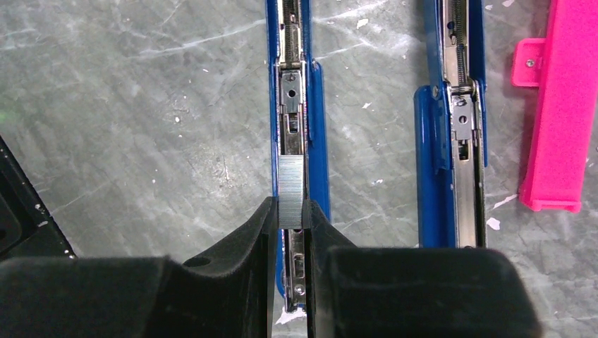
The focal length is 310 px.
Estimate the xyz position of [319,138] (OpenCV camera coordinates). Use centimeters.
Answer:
(0.9, -1.7, 17.9)

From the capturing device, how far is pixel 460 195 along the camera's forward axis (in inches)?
6.27

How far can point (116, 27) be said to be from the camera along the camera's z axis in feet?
0.645

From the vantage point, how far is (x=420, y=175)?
18.2cm

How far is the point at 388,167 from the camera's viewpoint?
0.187m

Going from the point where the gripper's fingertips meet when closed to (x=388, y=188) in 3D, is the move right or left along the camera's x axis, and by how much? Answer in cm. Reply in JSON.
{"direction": "right", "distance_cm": 5.8}

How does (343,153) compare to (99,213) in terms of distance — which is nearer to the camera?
(343,153)

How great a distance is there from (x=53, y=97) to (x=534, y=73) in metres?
0.299

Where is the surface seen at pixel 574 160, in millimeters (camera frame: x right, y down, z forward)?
(145, -4, 162)

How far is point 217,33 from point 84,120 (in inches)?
4.28

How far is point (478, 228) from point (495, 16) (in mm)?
121

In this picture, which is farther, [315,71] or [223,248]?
[315,71]

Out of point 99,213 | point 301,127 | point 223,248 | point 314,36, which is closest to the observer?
point 223,248

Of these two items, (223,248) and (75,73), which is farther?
(75,73)

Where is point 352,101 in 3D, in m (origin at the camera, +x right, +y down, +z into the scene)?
(0.029, -0.040, 0.186)

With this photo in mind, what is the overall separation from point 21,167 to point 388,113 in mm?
253

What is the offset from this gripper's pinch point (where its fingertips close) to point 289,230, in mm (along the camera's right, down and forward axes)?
(-2, 13, 6)

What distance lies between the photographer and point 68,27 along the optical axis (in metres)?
0.200

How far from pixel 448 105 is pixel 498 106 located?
0.047 metres

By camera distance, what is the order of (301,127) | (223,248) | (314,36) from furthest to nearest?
(314,36) > (301,127) > (223,248)

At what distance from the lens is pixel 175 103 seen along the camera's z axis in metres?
0.197

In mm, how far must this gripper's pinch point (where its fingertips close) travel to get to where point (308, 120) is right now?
48

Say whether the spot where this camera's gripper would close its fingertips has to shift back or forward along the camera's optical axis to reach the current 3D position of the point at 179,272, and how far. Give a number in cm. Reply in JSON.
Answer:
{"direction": "back", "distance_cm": 11.0}

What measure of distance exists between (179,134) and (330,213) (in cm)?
11.0

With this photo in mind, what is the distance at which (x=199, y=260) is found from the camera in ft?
0.246

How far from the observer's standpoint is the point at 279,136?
0.163 m

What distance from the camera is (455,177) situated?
15.7 cm
